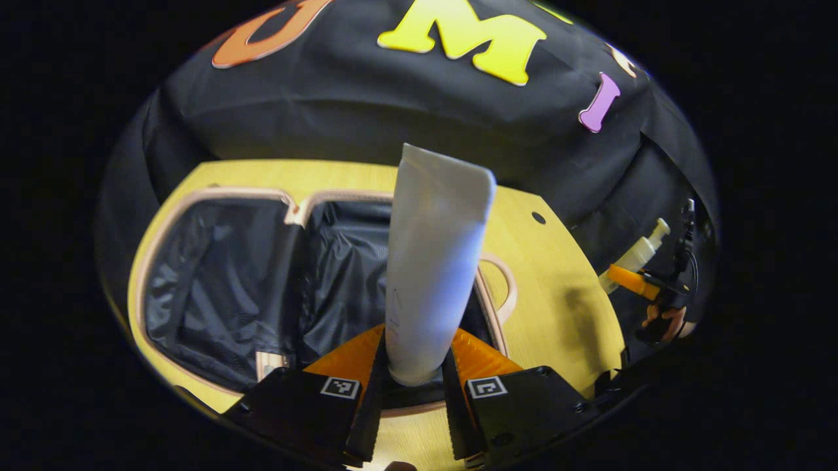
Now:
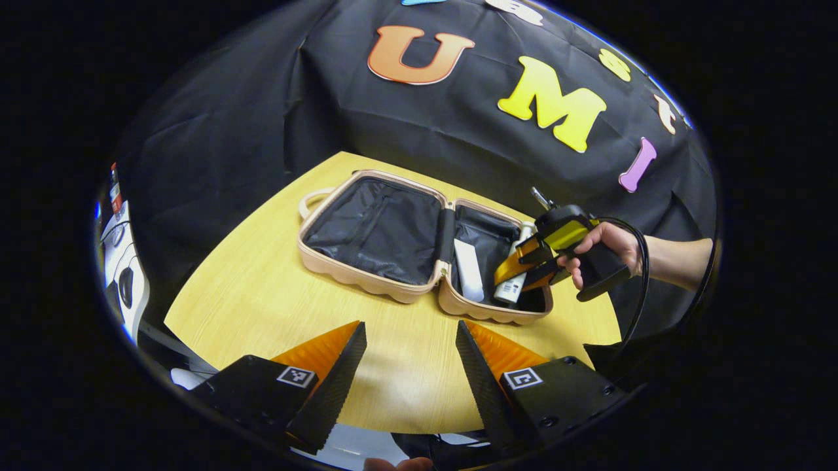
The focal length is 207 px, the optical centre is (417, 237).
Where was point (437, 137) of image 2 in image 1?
[296, 107]
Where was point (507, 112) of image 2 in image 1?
[395, 47]
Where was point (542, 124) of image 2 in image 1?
[453, 54]
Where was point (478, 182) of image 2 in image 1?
[373, 152]
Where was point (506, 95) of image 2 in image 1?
[390, 27]
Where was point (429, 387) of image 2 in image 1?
out of view
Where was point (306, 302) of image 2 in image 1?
out of view
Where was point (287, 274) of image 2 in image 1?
out of view
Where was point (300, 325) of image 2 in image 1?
out of view
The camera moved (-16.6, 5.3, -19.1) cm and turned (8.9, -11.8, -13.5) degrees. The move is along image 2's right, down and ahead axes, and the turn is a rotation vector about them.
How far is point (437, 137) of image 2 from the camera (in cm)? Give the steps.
Match in image 1: (296, 107)
Lens distortion: too large to triangulate
Depth by eye: about 56.2 cm
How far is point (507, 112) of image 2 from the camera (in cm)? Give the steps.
Match in image 1: (395, 47)
Lens distortion: too large to triangulate
Depth by eye: about 46.4 cm
